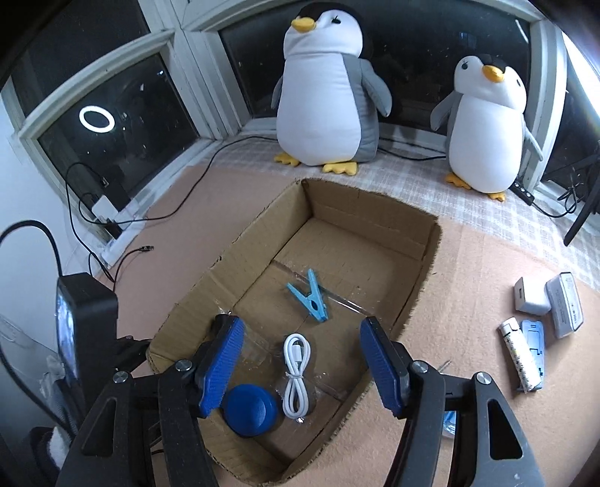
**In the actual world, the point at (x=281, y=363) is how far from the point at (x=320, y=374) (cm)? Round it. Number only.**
4

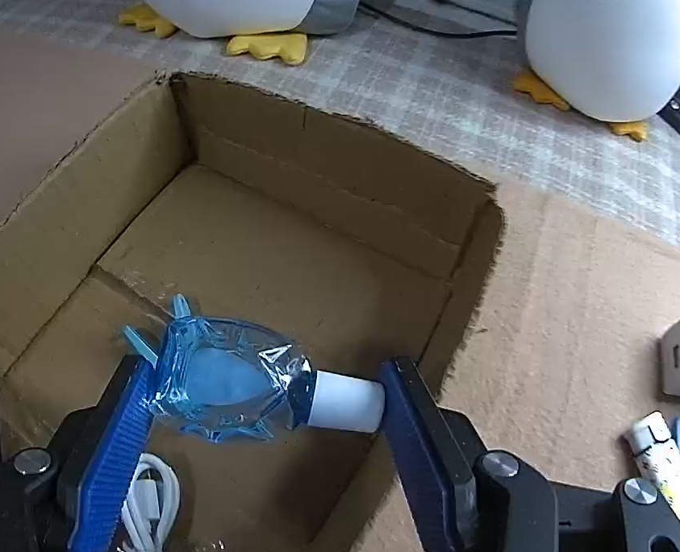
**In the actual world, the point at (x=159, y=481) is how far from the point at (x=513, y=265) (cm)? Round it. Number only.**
19

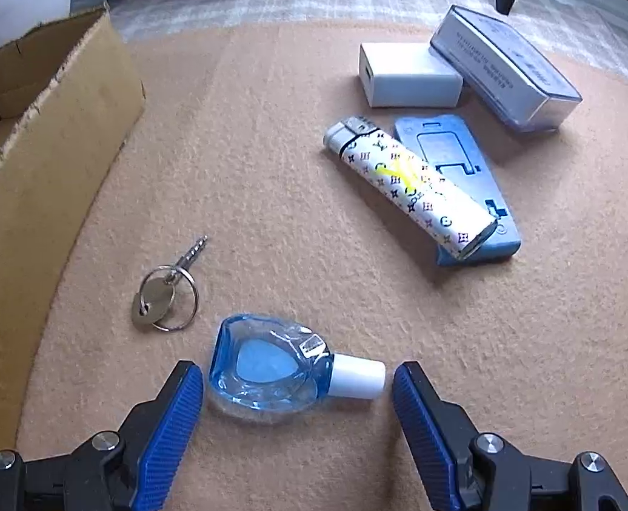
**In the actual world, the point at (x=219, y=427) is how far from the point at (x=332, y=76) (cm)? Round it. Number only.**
18

